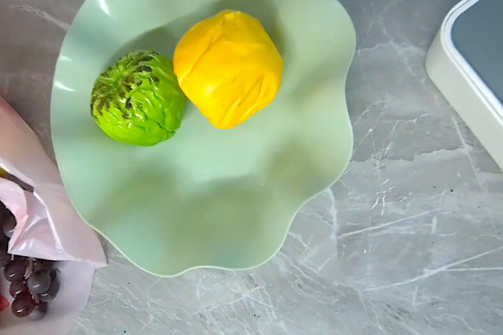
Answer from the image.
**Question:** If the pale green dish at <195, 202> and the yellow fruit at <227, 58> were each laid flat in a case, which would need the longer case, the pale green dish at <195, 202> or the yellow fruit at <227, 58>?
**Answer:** the pale green dish

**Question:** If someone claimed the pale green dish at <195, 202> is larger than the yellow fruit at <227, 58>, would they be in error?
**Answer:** no

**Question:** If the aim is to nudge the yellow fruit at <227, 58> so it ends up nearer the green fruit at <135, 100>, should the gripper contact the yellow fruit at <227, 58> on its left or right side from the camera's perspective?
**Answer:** right

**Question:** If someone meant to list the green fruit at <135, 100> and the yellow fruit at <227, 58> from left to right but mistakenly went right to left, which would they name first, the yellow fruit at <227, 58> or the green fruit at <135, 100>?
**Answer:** the yellow fruit

